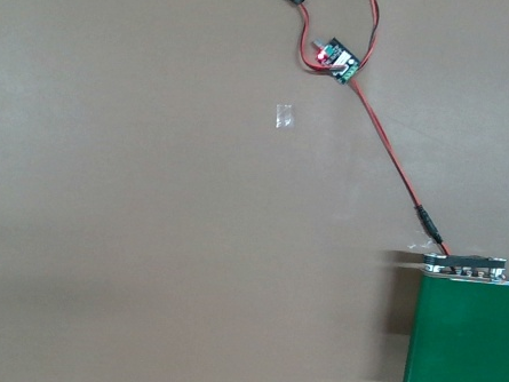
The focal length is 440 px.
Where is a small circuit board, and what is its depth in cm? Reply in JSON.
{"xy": [334, 55], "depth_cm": 55.5}
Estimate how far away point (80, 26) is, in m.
0.549
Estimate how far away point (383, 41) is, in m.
0.563
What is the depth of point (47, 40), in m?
0.550
